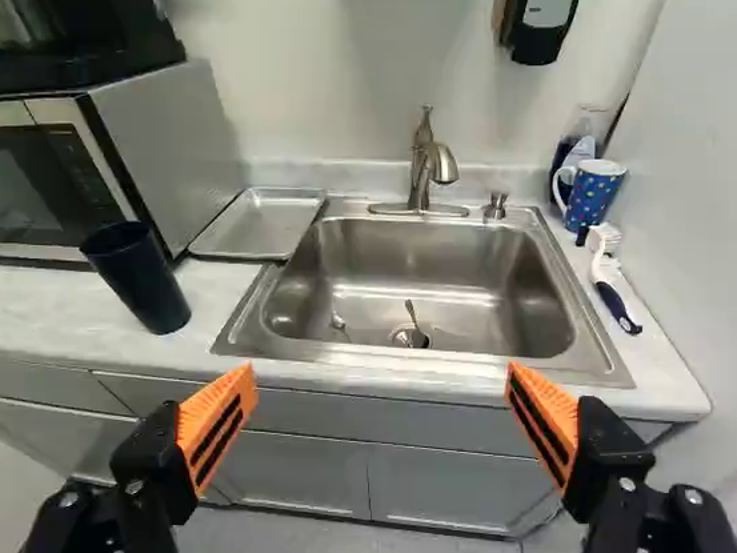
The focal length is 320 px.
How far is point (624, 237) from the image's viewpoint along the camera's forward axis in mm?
582

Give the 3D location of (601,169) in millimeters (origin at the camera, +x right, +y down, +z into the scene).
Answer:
(454, -207, 605)

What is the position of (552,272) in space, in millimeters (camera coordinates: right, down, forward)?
(346, -7, 579)

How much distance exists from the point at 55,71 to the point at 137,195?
0.182 m

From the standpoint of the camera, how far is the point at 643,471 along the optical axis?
0.318 feet

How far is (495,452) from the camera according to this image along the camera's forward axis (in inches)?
19.35

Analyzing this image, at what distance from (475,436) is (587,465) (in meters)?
0.420

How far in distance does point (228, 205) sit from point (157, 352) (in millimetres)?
428

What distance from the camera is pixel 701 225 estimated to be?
1.363 ft

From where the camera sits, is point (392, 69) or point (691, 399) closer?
point (691, 399)

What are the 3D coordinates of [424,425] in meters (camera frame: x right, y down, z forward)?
(0.087, 0.232, 0.468)

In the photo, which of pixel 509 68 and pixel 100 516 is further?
pixel 509 68

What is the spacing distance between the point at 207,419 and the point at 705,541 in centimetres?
17.1

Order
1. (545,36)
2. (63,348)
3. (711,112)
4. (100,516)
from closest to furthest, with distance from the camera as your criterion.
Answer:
1. (100,516)
2. (711,112)
3. (63,348)
4. (545,36)

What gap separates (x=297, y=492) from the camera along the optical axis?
2.494ft

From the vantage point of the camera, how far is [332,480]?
66.7cm

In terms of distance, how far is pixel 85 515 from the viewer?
9.4 cm

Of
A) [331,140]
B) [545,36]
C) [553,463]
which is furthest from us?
[331,140]

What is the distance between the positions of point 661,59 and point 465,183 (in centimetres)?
40.0

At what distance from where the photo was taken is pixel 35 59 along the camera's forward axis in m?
0.486

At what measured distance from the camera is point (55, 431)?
2.095ft

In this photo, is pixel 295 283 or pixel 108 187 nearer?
pixel 108 187

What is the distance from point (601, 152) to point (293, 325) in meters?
0.756
